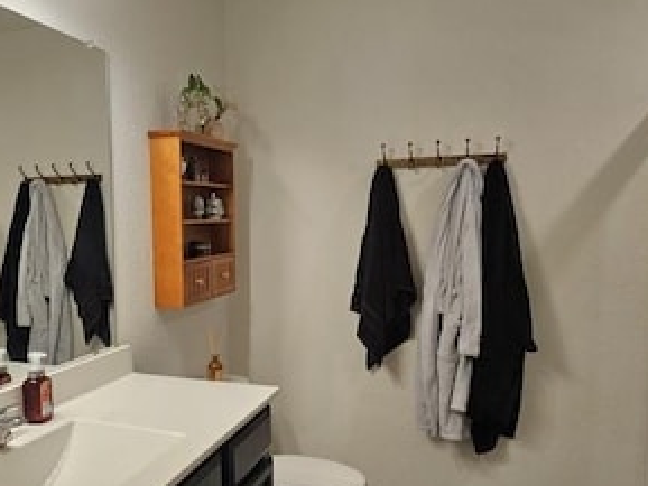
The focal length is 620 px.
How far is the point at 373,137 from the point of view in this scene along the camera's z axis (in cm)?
283

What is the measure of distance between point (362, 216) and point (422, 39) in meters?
0.78

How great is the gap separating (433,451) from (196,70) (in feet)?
6.49

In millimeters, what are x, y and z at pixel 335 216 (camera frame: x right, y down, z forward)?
(31, -115, 2890)

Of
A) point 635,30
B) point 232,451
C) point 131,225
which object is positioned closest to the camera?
point 232,451

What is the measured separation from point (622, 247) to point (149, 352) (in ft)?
6.20

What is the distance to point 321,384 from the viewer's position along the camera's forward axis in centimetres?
293

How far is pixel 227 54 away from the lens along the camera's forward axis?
9.85 feet

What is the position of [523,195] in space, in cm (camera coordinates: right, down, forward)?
(79, -18, 268)

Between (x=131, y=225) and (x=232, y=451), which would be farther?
(x=131, y=225)

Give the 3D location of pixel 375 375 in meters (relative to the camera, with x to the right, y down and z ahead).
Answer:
(0.22, 0.61, 2.87)

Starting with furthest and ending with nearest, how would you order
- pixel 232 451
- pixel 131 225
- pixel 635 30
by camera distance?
pixel 635 30 → pixel 131 225 → pixel 232 451

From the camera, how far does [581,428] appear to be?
2.67m

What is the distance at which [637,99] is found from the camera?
2584mm

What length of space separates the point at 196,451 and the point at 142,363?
906 mm

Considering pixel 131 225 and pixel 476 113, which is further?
pixel 476 113

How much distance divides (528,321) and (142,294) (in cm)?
152

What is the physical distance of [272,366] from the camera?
3.01m

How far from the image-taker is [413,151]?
2.78 m

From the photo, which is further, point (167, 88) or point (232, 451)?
point (167, 88)

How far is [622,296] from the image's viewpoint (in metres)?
2.62

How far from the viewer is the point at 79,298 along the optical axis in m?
1.91

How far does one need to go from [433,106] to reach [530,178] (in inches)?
19.4
